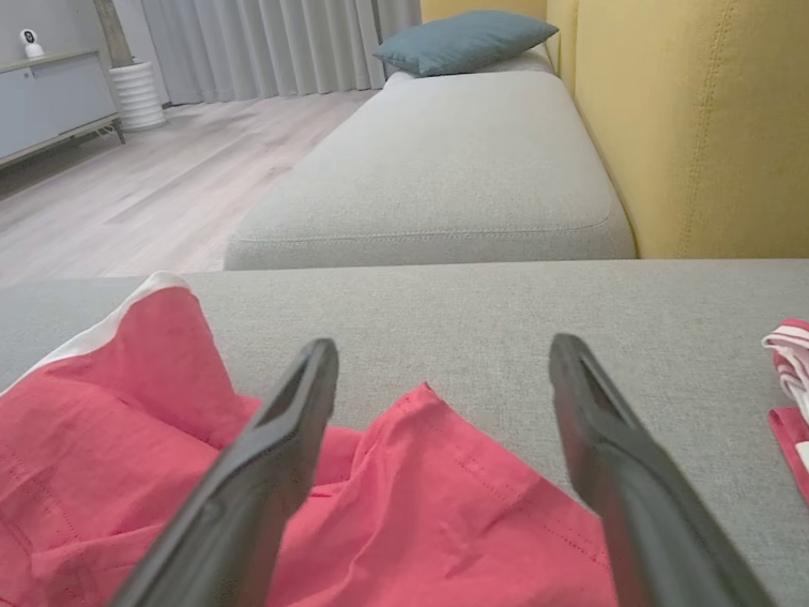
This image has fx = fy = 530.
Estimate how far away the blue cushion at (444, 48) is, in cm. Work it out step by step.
Real size ≈ 51.2 cm
Opposite edges: (388, 64), (541, 21)
Apparent size = √((541 − 388)² + (64 − 21)²) = 159 px
Distance = focal length × real size / apparent size = 530 × 51.2 / 159 = 170.7 cm
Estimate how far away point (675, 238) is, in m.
0.597
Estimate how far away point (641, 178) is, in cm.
66.2
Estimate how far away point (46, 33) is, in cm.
277.6
